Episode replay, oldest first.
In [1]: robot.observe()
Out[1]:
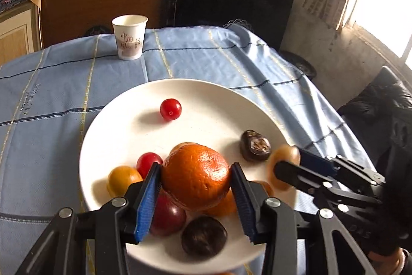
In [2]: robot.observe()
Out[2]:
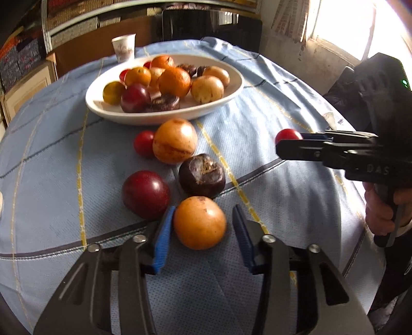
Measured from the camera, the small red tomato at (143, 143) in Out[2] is 14.3cm away.
